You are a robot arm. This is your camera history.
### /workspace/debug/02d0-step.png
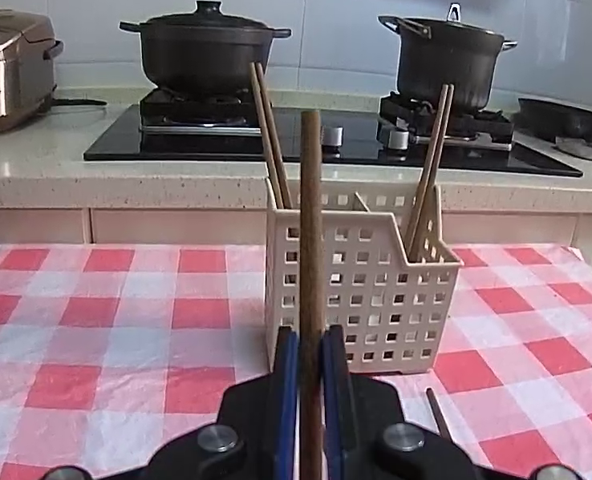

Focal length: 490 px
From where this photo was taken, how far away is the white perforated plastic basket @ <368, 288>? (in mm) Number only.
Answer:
362
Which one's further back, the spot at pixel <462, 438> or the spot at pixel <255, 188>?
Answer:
spot at pixel <255, 188>
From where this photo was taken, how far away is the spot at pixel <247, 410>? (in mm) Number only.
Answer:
86
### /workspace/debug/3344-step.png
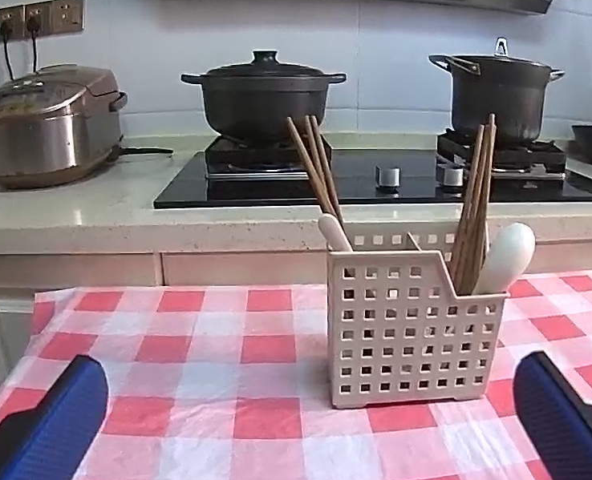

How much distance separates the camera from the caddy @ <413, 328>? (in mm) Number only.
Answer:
384
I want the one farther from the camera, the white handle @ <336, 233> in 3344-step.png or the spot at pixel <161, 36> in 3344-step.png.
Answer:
spot at pixel <161, 36> in 3344-step.png
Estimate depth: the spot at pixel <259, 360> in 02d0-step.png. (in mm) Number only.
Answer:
417
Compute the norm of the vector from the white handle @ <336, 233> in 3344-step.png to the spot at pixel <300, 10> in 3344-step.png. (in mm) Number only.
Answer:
862
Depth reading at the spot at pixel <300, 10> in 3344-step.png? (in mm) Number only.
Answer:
1082
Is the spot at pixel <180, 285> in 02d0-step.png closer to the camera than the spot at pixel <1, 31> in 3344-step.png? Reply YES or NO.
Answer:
YES.
